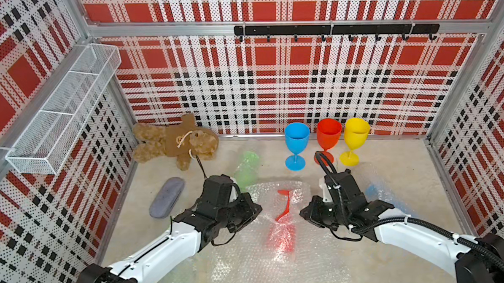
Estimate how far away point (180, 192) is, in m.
1.049
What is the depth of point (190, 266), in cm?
83.6
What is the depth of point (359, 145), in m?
1.080
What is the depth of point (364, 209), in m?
0.660
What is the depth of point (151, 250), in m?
0.519
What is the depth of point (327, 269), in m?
0.857
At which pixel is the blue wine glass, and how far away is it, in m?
(295, 162), 1.146 m
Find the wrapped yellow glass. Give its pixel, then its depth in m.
(354, 139), 1.053 m
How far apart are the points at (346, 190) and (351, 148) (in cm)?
47.2
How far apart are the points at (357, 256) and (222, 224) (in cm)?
44.9
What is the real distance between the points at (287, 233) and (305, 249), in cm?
12.2
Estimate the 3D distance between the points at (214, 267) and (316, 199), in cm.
34.2
